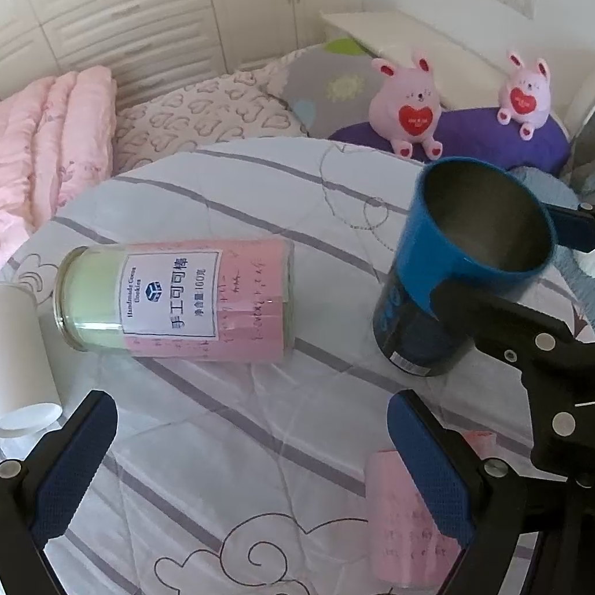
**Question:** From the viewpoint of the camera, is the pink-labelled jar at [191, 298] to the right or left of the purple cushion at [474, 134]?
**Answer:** left

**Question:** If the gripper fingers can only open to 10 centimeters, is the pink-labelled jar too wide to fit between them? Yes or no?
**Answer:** no

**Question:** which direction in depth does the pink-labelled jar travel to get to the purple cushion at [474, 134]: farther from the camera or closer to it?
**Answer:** farther

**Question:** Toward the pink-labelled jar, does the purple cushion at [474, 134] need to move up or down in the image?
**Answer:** down

